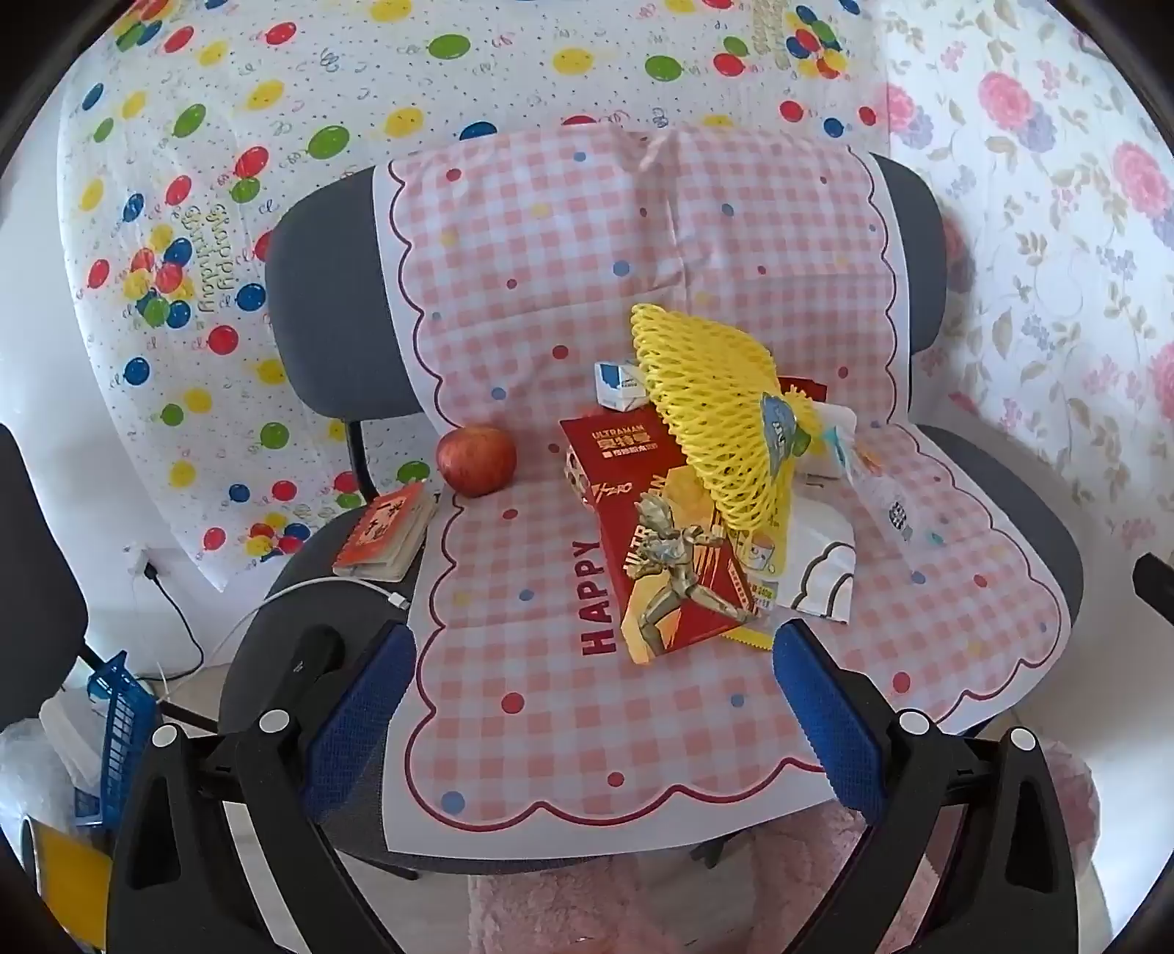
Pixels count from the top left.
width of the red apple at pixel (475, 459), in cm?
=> That'd be about 8.0 cm.
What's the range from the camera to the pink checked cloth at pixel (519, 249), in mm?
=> 367 mm.
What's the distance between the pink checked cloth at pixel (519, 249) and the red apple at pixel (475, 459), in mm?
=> approx 205 mm
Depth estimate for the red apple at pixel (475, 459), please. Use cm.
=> Its depth is about 42.7 cm.
